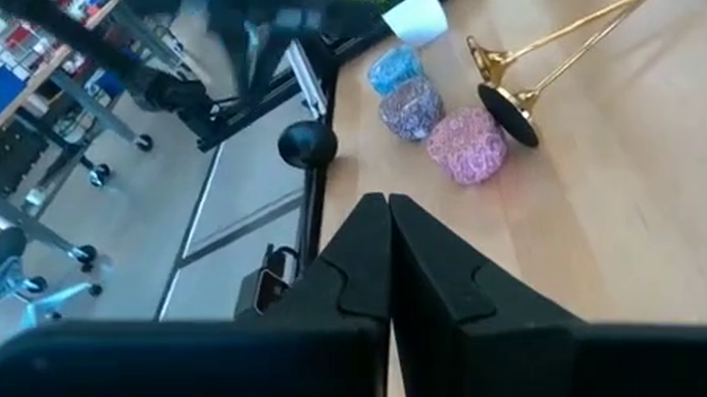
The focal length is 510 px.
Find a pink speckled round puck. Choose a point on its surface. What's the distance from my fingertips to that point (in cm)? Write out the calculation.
Where the fingertips would meet: pixel (392, 215), depth ≈ 10.9 cm
Pink speckled round puck: pixel (465, 145), depth ≈ 40.8 cm
Ahead = object depth − fingertip depth = 40.8 − 10.9 = 29.9 cm
Right of the fingertips ≈ 8.7 cm
Down from the fingertips ≈ -0.5 cm
Distance = √(ahead² + right² + down²) = √(29.9² + 8.7² + (-0.5)²) = 31.1 cm
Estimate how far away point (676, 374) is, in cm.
3.5
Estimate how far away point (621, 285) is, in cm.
29.5
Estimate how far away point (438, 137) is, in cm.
43.4
